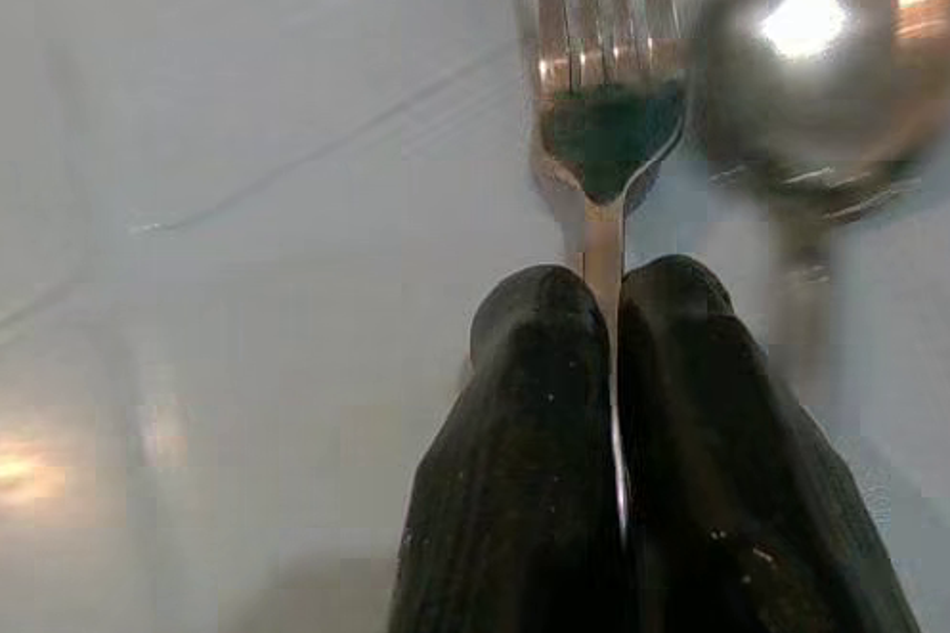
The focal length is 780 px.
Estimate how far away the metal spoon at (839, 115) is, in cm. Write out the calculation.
Real span ~ 3.8 cm
Edge pixels: (693, 44), (922, 156)
Span in pixels = sqrt((922 - 693)**2 + (156 - 44)**2) = 255 px
Depth = focal length * real span / span in pixels = 780 * 3.8 / 255 = 11.6 cm
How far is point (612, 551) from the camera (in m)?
0.066
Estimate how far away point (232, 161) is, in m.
0.126
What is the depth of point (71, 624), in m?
0.102
